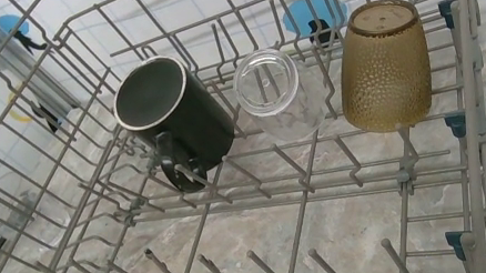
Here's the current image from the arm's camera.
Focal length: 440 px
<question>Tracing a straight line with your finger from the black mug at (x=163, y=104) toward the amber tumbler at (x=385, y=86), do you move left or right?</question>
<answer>right</answer>
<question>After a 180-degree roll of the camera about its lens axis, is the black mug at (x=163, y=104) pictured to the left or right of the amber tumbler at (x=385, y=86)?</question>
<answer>right</answer>
